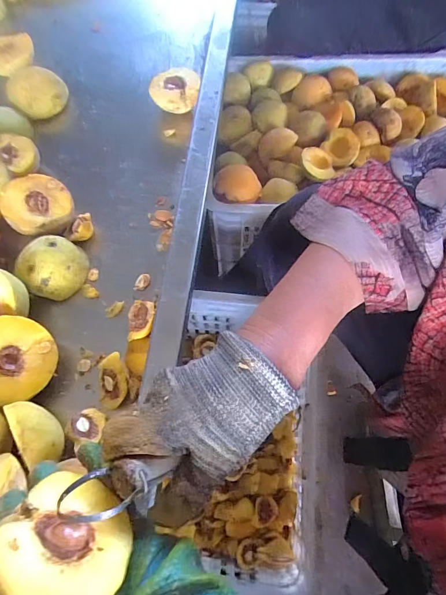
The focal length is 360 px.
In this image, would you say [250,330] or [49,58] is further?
[49,58]

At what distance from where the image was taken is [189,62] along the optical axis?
0.521 m

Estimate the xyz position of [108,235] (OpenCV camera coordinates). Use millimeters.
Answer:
(-129, -70, 408)

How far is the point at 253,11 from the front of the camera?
2.541 ft

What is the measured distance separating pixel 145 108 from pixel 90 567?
0.493 metres

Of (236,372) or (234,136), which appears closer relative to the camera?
(236,372)

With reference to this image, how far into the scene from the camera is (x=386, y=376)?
1.352ft

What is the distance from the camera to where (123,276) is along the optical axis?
38.6 cm

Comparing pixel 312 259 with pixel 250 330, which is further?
pixel 312 259

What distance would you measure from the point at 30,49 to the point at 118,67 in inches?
4.39

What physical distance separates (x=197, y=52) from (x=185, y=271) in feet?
1.224

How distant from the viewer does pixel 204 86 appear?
0.409 metres

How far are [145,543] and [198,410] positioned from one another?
0.256ft

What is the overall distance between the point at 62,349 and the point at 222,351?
220 millimetres

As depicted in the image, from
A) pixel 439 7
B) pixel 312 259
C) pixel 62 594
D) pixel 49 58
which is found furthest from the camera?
pixel 439 7

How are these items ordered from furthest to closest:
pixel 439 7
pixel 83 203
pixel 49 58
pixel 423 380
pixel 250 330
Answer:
pixel 439 7, pixel 49 58, pixel 83 203, pixel 423 380, pixel 250 330

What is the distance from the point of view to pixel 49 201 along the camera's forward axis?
384 millimetres

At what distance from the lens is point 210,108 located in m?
0.407

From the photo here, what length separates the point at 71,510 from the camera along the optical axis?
19.0cm

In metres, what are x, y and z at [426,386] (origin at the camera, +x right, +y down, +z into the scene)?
(0.161, 0.070, 0.288)

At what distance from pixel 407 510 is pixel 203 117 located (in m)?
0.407

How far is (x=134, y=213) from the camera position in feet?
1.361

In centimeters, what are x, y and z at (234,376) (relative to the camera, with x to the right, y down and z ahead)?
(0.7, 4.5, 20.7)
